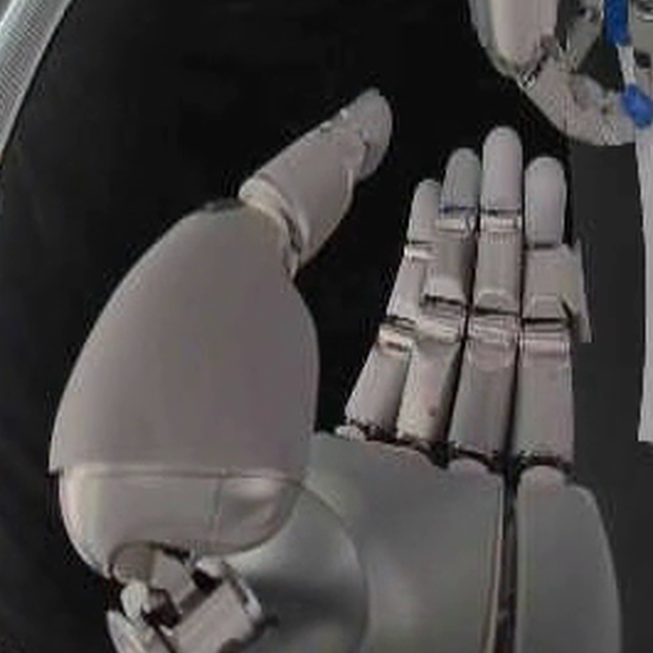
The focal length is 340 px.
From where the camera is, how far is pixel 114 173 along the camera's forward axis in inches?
25.07

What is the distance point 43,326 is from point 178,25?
0.699m

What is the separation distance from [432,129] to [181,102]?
554mm

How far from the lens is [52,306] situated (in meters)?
0.613

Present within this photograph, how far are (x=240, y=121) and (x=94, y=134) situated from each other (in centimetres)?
41.1

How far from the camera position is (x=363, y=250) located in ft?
1.856

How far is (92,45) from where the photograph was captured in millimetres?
715

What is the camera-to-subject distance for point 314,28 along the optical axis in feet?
2.050

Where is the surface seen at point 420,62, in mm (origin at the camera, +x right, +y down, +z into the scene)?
(194, -421, 574)

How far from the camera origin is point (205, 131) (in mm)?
626

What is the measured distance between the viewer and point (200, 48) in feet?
2.169

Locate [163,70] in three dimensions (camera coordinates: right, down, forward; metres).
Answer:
(-0.410, -0.491, 0.665)

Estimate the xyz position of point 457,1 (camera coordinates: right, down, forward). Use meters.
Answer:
(0.306, -0.580, 0.575)

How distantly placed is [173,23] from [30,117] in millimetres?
531

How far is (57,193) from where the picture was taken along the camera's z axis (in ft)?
2.125

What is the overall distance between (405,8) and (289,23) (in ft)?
0.896

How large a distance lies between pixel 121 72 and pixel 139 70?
63 mm

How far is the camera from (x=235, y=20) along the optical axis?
0.661 metres
